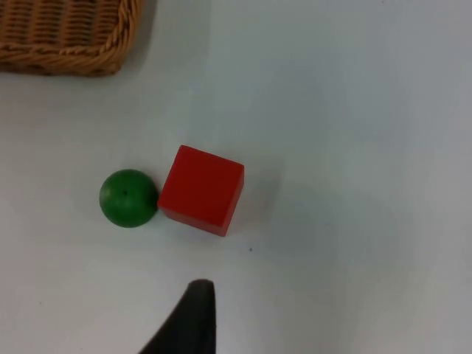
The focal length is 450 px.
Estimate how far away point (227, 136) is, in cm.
38.4
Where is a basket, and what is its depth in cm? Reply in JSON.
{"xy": [67, 37], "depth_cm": 39.4}
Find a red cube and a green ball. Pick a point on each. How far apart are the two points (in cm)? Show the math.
Red cube: pixel (200, 189), depth ≈ 32.0 cm
Green ball: pixel (129, 198), depth ≈ 32.7 cm
Offset across the image ≈ 5.3 cm
Depth offset = 32.7 - 32.0 = 0.7 cm
Total distance = sqrt(offset across the image^2 + depth offset^2) = sqrt(5.3^2 + 0.7^2) = 5.3 cm
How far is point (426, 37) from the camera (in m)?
0.409
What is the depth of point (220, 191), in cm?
31.9
